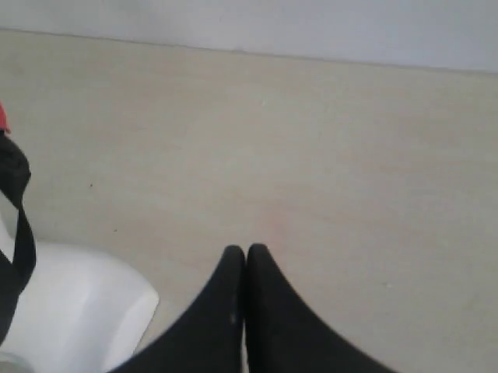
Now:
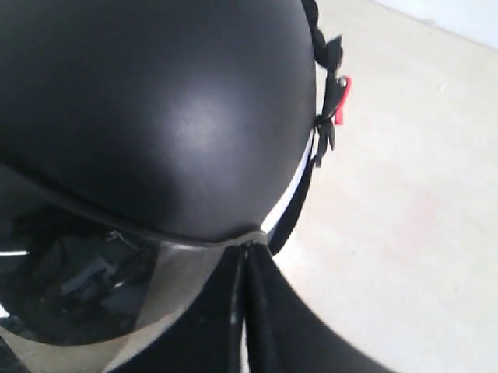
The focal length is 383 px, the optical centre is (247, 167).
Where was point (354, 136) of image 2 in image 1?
[198, 173]
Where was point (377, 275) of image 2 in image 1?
hidden
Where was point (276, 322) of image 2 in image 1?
on the gripper
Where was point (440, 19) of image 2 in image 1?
[241, 42]
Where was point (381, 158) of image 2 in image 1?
[226, 186]
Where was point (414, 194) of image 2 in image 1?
[262, 212]
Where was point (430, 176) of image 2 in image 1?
[273, 189]
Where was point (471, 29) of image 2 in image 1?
[269, 44]
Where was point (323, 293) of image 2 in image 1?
hidden
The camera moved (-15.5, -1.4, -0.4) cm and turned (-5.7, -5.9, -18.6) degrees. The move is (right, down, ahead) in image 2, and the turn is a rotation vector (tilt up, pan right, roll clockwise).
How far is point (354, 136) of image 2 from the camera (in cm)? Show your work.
Same point in image 1: (198, 173)
Lens distortion: small
With the camera's turn undone = (198, 173) rotated by (5.7, 5.9, 18.6) degrees = (244, 126)
Parallax in x = 244 - 354 = -110 px
Pixels from centre = 244 - 247 = -3 px
Depth = (focal length · move right - pixels from centre · move ahead) / parallax = (383 · (-15.5) - (-3) · (-0.4)) / (-110) = (-5936.5 - 1.2) / (-110) = -5937.7 / (-110) = 54.0 cm
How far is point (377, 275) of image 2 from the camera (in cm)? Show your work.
Same point in image 1: hidden, so can't triangulate
Estimated depth ≈ 45.7 cm
